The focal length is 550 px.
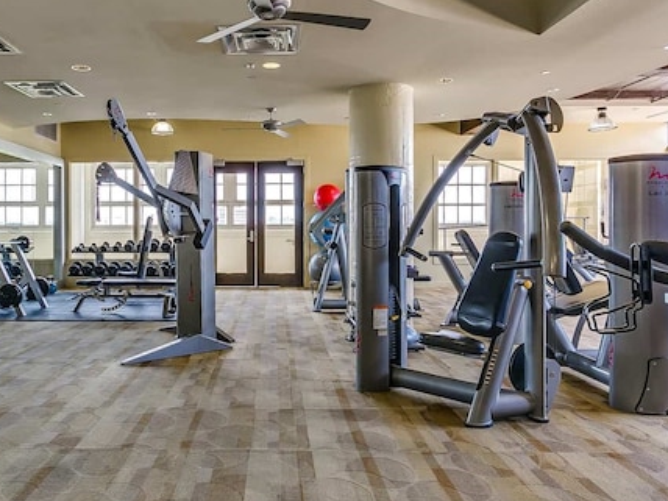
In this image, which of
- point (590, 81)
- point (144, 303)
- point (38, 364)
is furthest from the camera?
point (144, 303)

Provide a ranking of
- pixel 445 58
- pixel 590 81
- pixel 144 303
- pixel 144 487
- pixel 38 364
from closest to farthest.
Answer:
1. pixel 144 487
2. pixel 38 364
3. pixel 445 58
4. pixel 590 81
5. pixel 144 303

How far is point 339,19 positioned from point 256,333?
3.46 m

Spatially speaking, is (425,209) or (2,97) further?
(2,97)

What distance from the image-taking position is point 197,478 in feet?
8.16

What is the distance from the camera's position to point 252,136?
1039 cm

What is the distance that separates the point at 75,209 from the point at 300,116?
512 cm

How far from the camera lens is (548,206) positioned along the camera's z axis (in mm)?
2876

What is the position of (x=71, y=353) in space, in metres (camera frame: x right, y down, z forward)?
(-2.39, 0.94, 4.85)

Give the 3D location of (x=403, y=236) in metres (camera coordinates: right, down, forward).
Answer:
(0.50, -0.11, 4.11)

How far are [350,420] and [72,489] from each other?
5.17 ft

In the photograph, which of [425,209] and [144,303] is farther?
[144,303]

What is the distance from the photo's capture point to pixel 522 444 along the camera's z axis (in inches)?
121

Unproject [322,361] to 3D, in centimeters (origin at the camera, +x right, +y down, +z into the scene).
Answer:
(-11, 95, 480)

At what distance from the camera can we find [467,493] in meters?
2.47

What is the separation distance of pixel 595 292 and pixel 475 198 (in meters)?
6.65

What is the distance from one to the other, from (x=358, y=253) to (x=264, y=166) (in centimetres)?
707

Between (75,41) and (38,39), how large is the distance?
1.03ft

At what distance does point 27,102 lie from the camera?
22.1 ft

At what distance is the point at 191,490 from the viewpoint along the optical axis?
2.37 metres

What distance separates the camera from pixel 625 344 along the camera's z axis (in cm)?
367

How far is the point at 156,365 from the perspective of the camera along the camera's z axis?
14.7 feet

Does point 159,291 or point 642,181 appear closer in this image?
point 642,181
